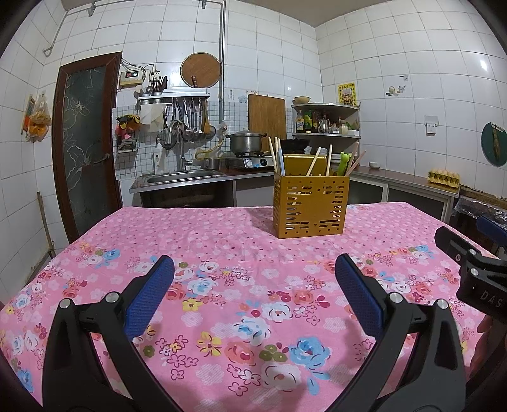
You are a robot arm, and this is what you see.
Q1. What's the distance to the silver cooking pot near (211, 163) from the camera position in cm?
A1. ~152.4 cm.

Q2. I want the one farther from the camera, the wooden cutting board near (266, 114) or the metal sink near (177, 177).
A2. The wooden cutting board.

